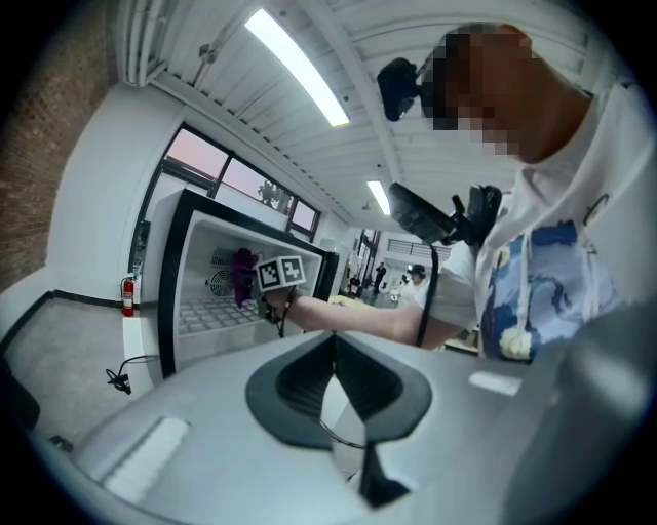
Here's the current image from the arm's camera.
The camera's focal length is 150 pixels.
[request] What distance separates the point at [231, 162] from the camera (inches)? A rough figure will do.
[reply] 75 in
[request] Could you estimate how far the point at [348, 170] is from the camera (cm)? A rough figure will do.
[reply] 224 cm
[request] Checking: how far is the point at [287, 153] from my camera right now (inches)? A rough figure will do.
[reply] 83 in
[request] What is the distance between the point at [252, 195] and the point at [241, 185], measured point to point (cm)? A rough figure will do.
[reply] 24 cm
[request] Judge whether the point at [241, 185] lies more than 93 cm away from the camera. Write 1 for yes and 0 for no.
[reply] 1
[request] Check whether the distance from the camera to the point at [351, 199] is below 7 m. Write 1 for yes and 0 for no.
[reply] 1
